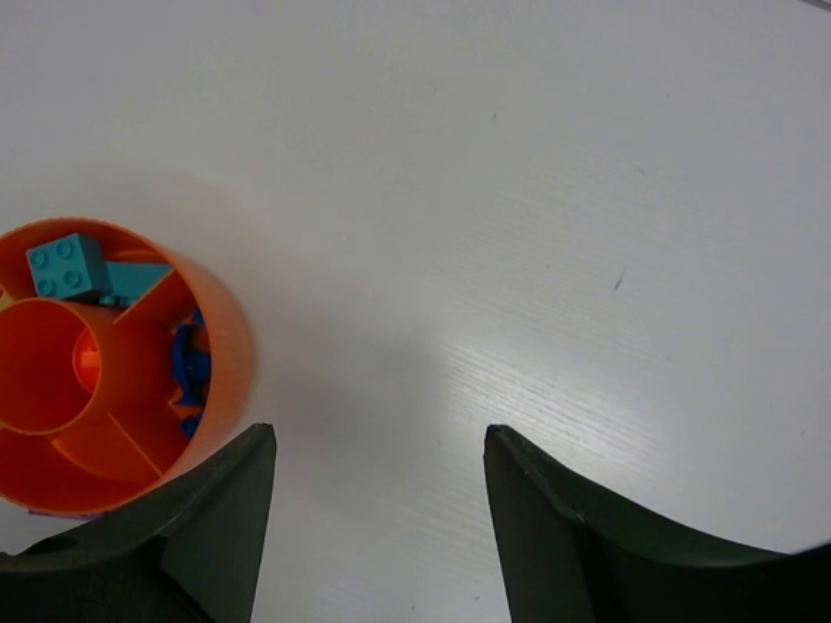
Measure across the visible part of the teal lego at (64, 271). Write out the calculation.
Actual size ~ 3.6 cm
Edges: (34, 280), (103, 260)
Size in the image = sqrt((103 - 34)**2 + (280 - 260)**2) = 72 px
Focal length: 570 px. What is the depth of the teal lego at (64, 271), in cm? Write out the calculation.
Depth = focal length * actual size / size in the image = 570 * 3.6 / 72 = 28.5 cm
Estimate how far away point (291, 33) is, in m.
0.37
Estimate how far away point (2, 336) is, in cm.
26.5
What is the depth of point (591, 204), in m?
0.36
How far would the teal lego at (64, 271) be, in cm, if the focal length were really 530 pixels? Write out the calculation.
Depth = focal length * actual size / size in the image = 530 * 3.6 / 72 = 26.5 cm
